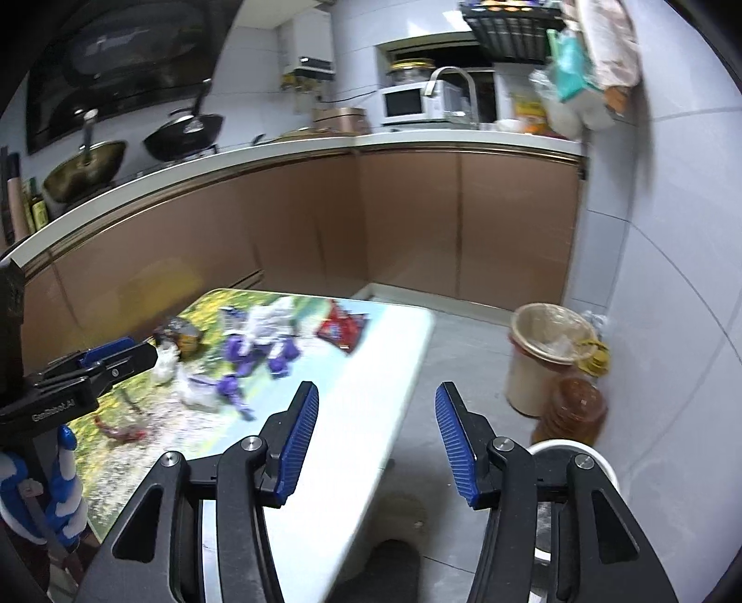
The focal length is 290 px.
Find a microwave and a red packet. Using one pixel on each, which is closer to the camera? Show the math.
Microwave: pixel (417, 102), depth ≈ 126.0 cm
Red packet: pixel (341, 329), depth ≈ 42.9 cm
Comparison: 42.9 < 126.0
Closer to the camera: red packet
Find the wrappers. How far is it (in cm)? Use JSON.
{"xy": [243, 359], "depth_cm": 40.3}
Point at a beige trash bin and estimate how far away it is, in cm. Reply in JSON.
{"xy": [547, 357], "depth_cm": 62.0}
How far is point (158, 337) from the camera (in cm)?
40.2
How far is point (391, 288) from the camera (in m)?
1.392
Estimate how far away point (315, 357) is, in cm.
42.1
